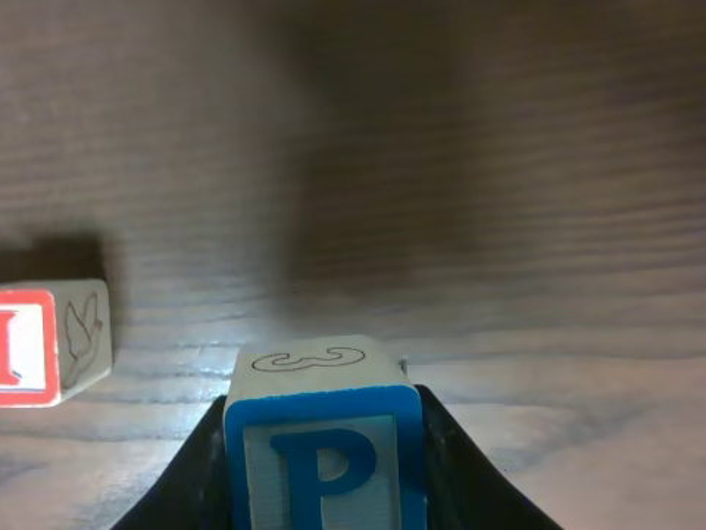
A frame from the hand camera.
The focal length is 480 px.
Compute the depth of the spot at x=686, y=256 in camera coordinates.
15.1 centimeters

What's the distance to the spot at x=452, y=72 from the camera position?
14.6 centimeters

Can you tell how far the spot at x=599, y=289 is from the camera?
15.0 centimeters

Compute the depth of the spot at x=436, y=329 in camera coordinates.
14.9 centimeters

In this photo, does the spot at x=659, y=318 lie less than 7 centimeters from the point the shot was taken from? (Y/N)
N

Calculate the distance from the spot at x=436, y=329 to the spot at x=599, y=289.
5.0 centimeters

